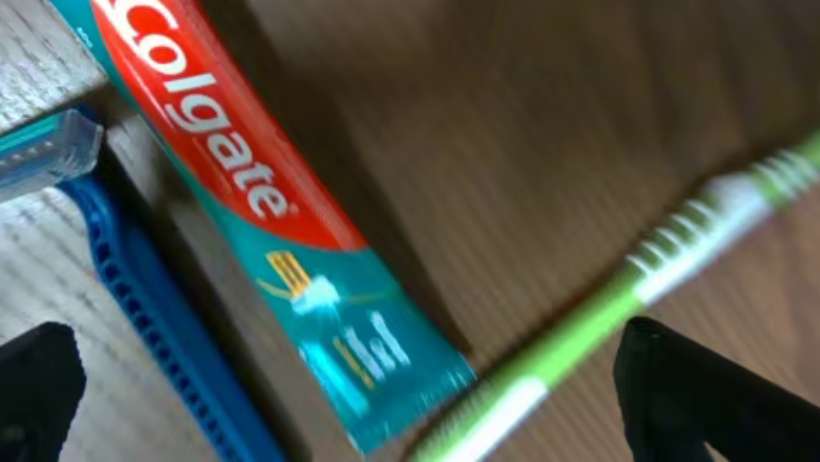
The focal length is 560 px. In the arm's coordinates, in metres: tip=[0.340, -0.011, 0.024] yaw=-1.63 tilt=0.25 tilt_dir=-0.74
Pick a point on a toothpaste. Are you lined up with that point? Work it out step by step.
Toothpaste: pixel (386, 365)
Spot straight below the gripper: (314, 289)
Error right in the picture ≈ 0.019 m
Error up in the picture ≈ -0.025 m
Picture right, in the arm's axes = (cos(yaw), sin(yaw)) = (cos(-1.63), sin(-1.63)) = (-0.059, -0.998)
Picture up, in the arm's axes = (-sin(yaw), cos(yaw)) = (0.998, -0.059)
Move = error right · picture right + error up · picture up = 0.019 · (-0.059, -0.998) + (-0.025) · (0.998, -0.059) = (-0.026, -0.017) m
New position = tip + move = (0.340, -0.011) + (-0.026, -0.017) = (0.314, -0.028) m
Distance to move = √((-0.026)² + (-0.017)²) = 0.031 m
Lined up (within 0.02 m)? 0.031 ≥ 0.02, so no
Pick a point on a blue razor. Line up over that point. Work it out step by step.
Blue razor: pixel (44, 156)
Spot straight below the gripper: (314, 289)
Error right in the picture ≈ -0.049 m
Error up in the picture ≈ 0.029 m
Picture right, in the arm's axes = (cos(yaw), sin(yaw)) = (cos(-1.63), sin(-1.63)) = (-0.059, -0.998)
Picture up, in the arm's axes = (-sin(yaw), cos(yaw)) = (0.998, -0.059)
Move = error right · picture right + error up · picture up = -0.049 · (-0.059, -0.998) + 0.029 · (0.998, -0.059) = (0.032, 0.047) m
New position = tip + move = (0.340, -0.011) + (0.032, 0.047) = (0.372, 0.036) m
Distance to move = √(0.032² + 0.047²) = 0.057 m
Already lined up (within 0.02 m)? 0.057 ≥ 0.02, so no
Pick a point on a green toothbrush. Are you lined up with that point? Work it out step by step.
Green toothbrush: pixel (739, 199)
Spot straight below the gripper: (314, 289)
Error right in the picture ≈ 0.104 m
Error up in the picture ≈ 0.012 m
Picture right, in the arm's axes = (cos(yaw), sin(yaw)) = (cos(-1.63), sin(-1.63)) = (-0.059, -0.998)
Picture up, in the arm's axes = (-sin(yaw), cos(yaw)) = (0.998, -0.059)
Move = error right · picture right + error up · picture up = 0.104 · (-0.059, -0.998) + 0.012 · (0.998, -0.059) = (0.006, -0.104) m
New position = tip + move = (0.340, -0.011) + (0.006, -0.104) = (0.346, -0.115) m
Distance to move = √(0.006² + (-0.104)²) = 0.104 m
Lined up (within 0.02 m)? 0.104 ≥ 0.02, so no
